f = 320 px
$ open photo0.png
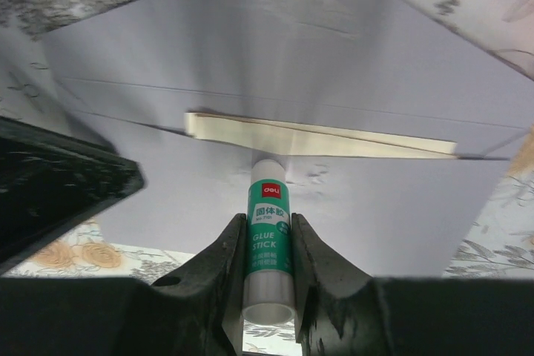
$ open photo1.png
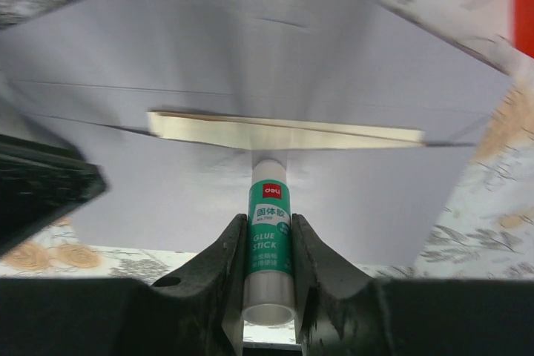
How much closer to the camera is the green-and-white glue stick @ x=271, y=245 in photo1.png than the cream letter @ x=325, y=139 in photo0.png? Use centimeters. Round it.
3 centimetres.
